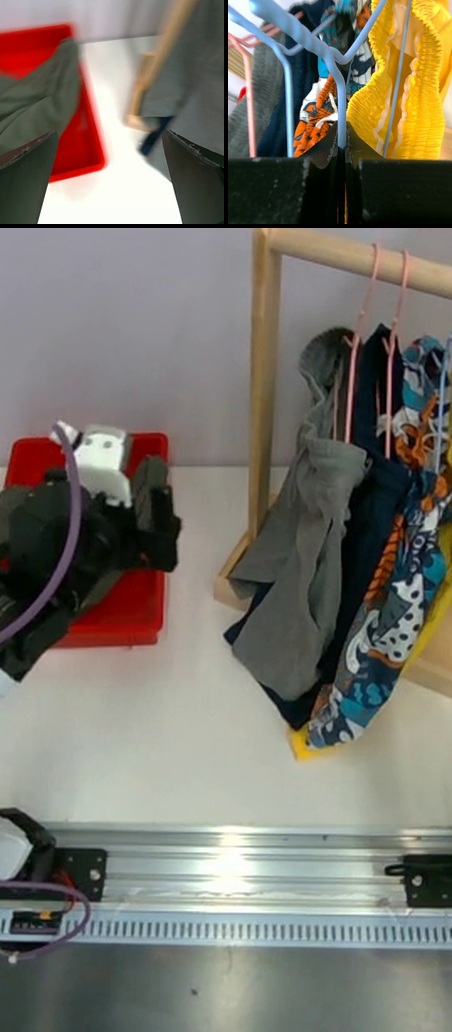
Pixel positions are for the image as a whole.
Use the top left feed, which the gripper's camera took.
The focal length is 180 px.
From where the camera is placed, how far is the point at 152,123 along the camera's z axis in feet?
1.50

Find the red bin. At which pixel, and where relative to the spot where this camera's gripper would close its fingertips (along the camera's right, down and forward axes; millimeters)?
(86, 154), offset (-62, 90, 317)

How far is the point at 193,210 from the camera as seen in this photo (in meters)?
0.09

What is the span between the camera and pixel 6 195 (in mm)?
76

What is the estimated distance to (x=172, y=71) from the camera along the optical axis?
43.7cm

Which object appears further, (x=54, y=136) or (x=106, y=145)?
(x=106, y=145)

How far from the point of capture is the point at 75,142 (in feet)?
1.56

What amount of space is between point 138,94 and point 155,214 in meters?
0.30

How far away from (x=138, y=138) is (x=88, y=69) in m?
0.27

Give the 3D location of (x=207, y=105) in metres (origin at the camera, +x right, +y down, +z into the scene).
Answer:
(0.177, -0.012, 0.334)

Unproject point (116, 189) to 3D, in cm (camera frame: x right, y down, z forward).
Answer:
(1.0, 18.9, 44.1)

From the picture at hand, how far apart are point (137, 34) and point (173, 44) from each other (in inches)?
10.29

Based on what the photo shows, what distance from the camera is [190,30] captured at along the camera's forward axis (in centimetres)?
36.8

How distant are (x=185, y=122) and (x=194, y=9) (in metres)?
0.22

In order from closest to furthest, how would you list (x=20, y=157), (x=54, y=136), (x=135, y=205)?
(x=20, y=157) < (x=54, y=136) < (x=135, y=205)

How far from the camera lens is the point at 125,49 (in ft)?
2.06

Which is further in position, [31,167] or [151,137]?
[151,137]

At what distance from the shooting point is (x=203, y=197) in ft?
0.27
